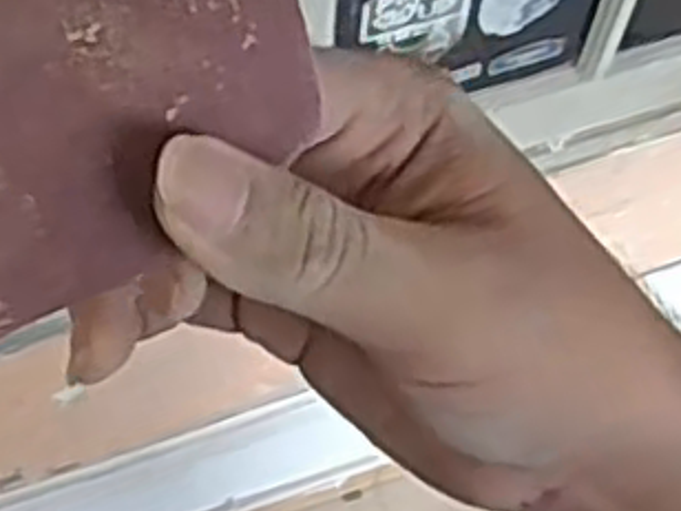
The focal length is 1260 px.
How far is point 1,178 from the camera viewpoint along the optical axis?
0.674 feet

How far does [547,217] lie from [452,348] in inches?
1.61

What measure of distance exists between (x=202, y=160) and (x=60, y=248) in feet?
0.099

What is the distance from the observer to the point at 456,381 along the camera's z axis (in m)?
0.232

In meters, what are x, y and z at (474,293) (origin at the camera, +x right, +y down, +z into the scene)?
(0.024, 0.007, 0.228)

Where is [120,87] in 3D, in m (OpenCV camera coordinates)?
(-0.037, -0.028, 0.209)

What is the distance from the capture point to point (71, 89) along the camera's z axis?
0.206m

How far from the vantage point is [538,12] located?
0.870 meters

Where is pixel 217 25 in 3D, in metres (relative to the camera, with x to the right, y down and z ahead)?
(-0.021, -0.039, 0.213)

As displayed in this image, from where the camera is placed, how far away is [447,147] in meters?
0.254

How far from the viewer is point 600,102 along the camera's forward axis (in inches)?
39.05

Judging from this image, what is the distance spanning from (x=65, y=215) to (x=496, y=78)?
73.9 cm

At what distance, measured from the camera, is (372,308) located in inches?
8.83

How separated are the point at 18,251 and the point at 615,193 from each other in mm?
1081

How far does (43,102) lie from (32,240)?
0.024 meters

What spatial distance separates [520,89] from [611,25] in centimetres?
8.1

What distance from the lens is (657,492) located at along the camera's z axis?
0.926ft

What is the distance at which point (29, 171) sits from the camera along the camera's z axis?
207 mm
